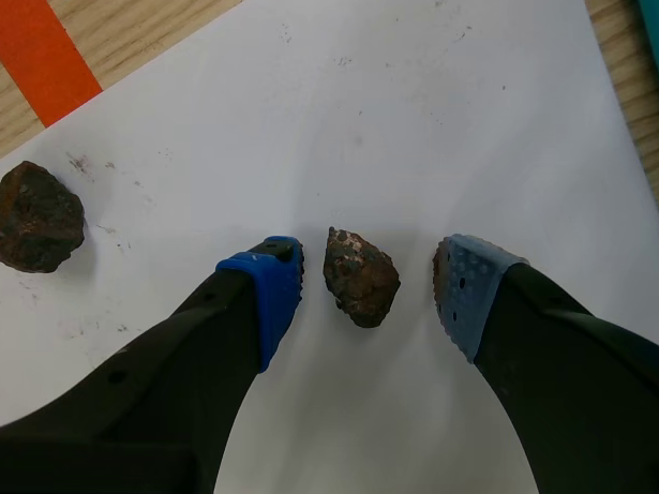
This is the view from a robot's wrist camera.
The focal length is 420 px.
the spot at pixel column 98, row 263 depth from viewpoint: 125 mm
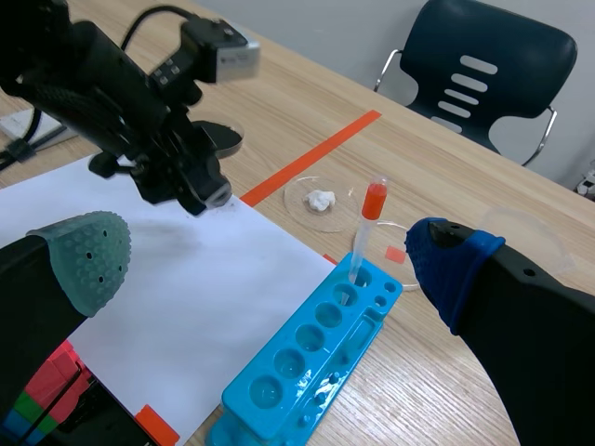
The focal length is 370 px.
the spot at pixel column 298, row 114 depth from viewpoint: 559 mm
